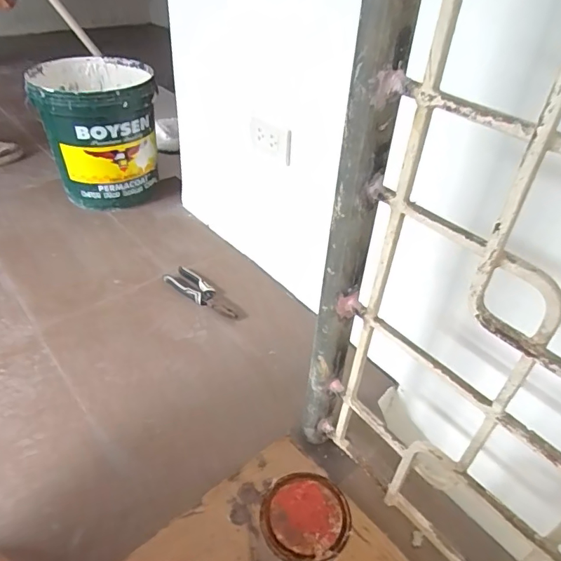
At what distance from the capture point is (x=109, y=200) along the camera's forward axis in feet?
4.195

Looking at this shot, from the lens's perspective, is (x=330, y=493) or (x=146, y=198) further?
(x=146, y=198)

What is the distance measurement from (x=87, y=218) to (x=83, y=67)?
419 mm

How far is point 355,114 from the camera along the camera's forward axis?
1.352 ft

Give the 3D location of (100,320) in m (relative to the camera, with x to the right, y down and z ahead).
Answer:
(-0.371, 0.083, 0.945)

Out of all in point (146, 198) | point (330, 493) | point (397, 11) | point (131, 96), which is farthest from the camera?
point (146, 198)

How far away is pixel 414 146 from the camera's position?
392 mm

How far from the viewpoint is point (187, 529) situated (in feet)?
2.071

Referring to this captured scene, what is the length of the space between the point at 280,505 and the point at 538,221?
0.449 meters

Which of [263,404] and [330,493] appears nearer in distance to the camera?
[330,493]

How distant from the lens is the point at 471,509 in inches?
26.21

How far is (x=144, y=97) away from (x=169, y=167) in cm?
46.8

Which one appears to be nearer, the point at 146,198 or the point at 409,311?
the point at 409,311

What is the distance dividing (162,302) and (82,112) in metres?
0.502

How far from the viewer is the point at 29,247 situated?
1.125 meters

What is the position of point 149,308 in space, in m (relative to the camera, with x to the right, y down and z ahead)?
(-0.282, 0.060, 0.989)

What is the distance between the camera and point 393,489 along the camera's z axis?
60.1cm

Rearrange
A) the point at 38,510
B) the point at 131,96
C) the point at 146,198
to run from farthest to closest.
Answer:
the point at 146,198
the point at 131,96
the point at 38,510

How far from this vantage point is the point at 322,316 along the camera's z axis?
0.574 metres

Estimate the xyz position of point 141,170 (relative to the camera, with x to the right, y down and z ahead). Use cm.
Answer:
(-38.2, -30.3, 126.0)

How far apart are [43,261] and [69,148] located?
1.000 feet

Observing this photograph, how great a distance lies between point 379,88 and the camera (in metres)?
0.387

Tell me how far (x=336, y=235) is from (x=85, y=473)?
1.720 feet
